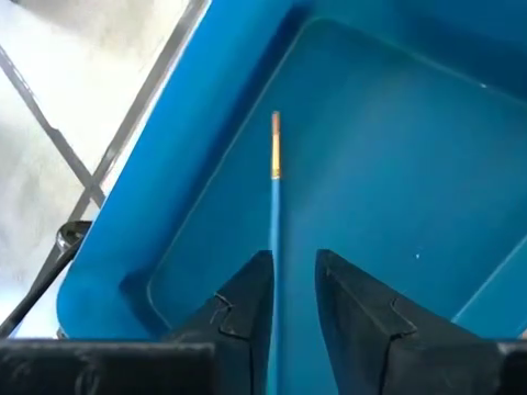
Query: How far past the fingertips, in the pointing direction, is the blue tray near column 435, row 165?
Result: 3.1 inches forward.
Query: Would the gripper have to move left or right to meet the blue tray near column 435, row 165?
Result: Right!
